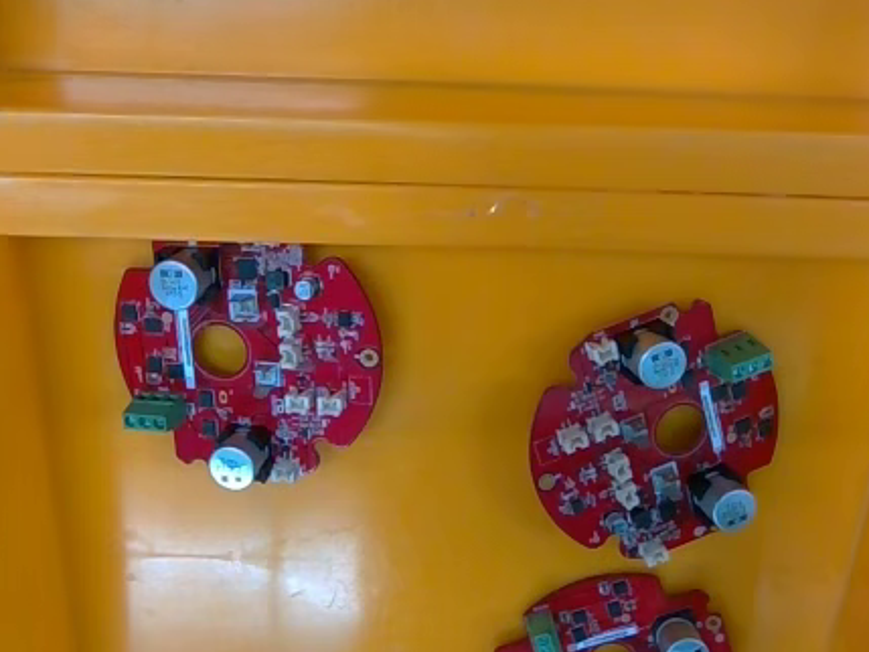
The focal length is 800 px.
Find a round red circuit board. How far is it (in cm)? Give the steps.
Pixel: (308, 355)
Edges: (120, 362), (381, 362)
Apparent size = 381 − 120 = 261 px
True size ≈ 8.9 cm
Distance from the camera = focal length × true size ÷ apparent size = 800 × 8.9 ÷ 261 = 27.3 cm
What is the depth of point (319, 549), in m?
0.30
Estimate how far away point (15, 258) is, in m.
0.26
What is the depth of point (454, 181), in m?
0.19
